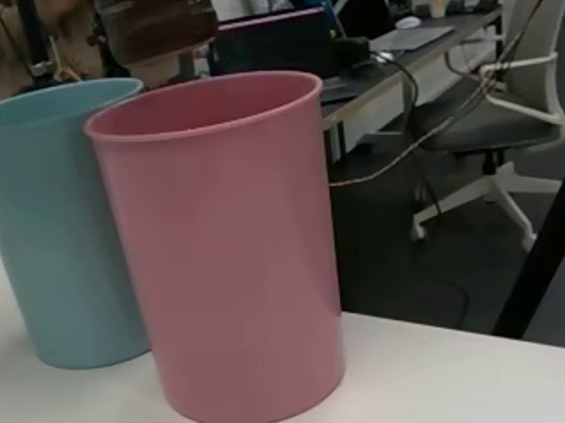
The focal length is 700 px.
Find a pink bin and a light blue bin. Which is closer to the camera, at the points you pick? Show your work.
Pink bin: at (227, 246), depth: about 42.8 cm
Light blue bin: at (54, 222), depth: about 53.0 cm
Compare the depths: 42.8 < 53.0
Closer: pink bin
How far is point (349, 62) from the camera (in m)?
1.793
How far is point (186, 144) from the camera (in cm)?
39.7
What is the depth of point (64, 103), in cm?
61.7
